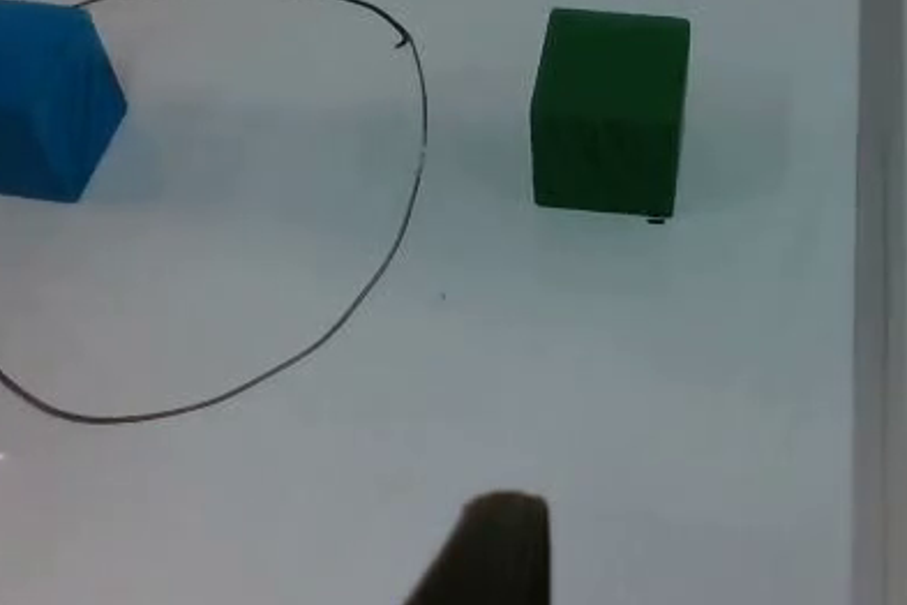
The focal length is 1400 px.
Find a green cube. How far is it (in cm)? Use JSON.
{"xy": [608, 111], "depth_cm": 45.0}
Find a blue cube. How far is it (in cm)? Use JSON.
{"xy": [19, 95], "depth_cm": 45.5}
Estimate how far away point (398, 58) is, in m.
0.54
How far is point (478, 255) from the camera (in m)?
0.47
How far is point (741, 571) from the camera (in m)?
0.40
